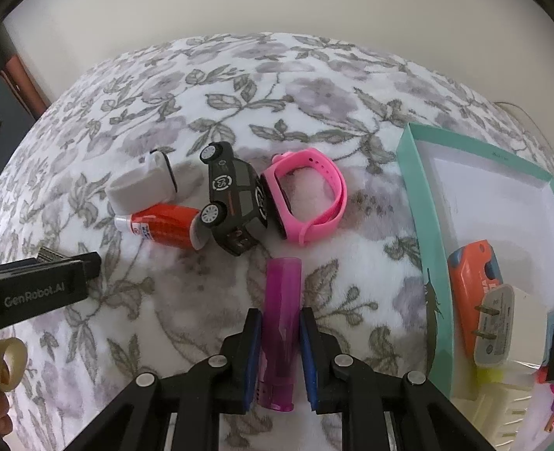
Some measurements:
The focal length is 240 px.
Operator: Need depth of point (235, 218) from the camera. Answer in centimetres.
Robot: approx. 11.4 cm
Operator: How far away does point (330, 379) sit from the point where this was shot (centimetres)?
Robot: approx. 6.8 cm
Operator: Point (85, 283) from point (380, 245), distance (centimetres)?
Robot: approx. 16.3 cm
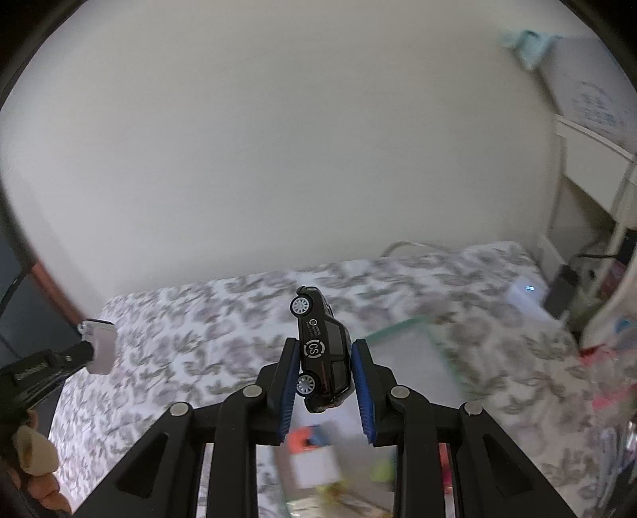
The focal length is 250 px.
Operator: Need depth of point (236, 299) from the camera. Answer in centimetres.
Robot: approx. 47.4 cm
Operator: How far away does point (141, 169) sit from the point where this was shot (centimetres)?
Robot: approx. 39.2 cm
Operator: Point (236, 299) from point (141, 169), distance (centimetres)?
Robot: approx. 37.5 cm
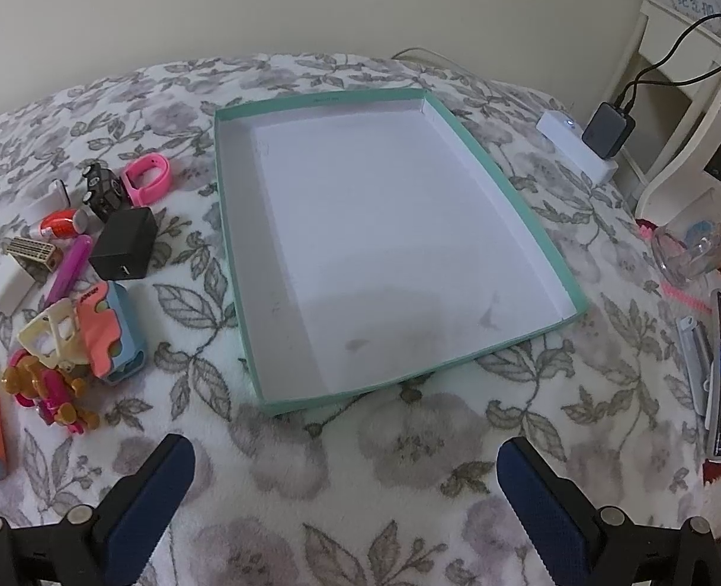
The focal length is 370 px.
Operator: Need depth of point (420, 501) from the camera. Answer in centimetres.
Robot: approx. 17.8 cm
Operator: How far away does point (297, 99) sit from the point where this was shot (centimetres)?
Robot: approx. 32.8 cm
Operator: Point (297, 99) from point (154, 528), distance (centimetres)?
Robot: approx. 36.5 cm
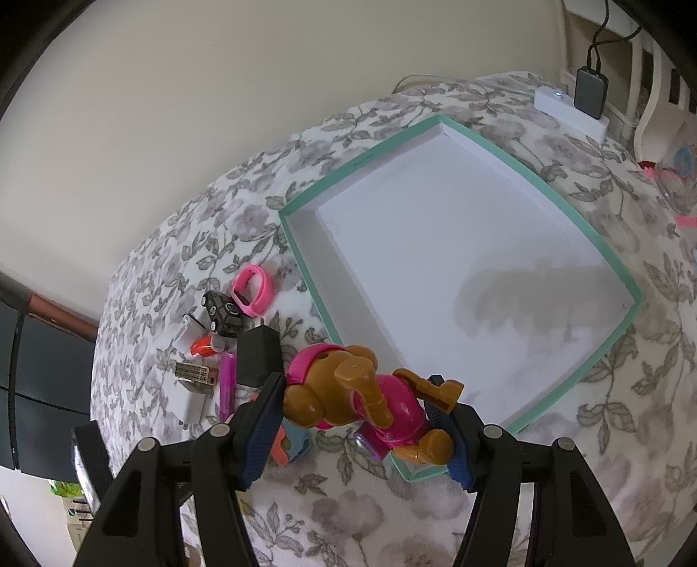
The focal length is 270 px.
Operator: Need depth of point (309, 104) from the camera. Answer in centimetres.
Robot: approx. 37.6 cm
Operator: How far away does point (386, 537) sit from the point where this was shot (centimetres)?
Robot: approx. 15.6 cm
Operator: Point (435, 97) from point (519, 134), distance (centimetres)?
Robot: approx. 15.1 cm
